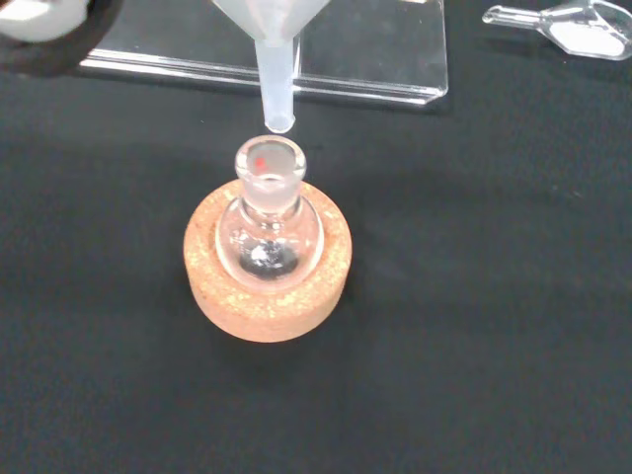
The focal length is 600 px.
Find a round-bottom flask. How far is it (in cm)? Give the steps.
Location: (269, 234)
Endpoints: (217, 226), (309, 203)
Span in the image = √((309 − 217)² + (226 − 203)²) = 95 px
Real span ≈ 4.2 cm
Distance from the camera = focal length × real span / span in the image = 600 × 4.2 / 95 = 26.5 cm
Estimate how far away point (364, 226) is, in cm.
32.4
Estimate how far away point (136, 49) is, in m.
0.366
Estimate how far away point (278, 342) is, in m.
0.287
